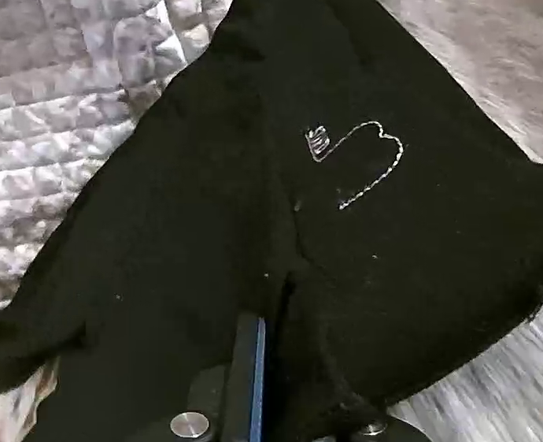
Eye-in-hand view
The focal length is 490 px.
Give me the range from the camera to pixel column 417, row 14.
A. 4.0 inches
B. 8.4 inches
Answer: B
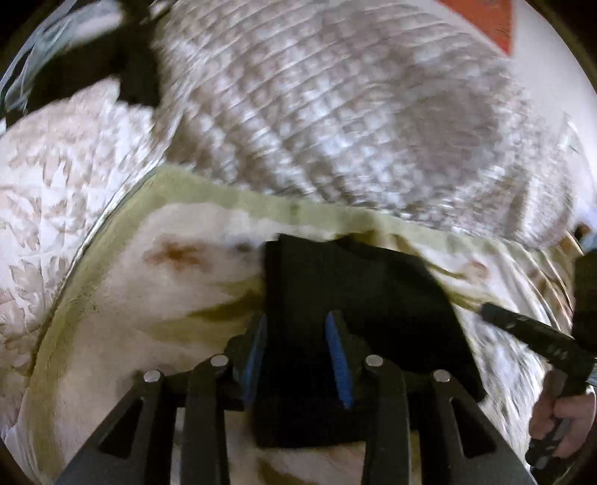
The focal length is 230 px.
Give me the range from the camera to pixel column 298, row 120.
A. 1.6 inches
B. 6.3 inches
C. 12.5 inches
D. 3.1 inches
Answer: C
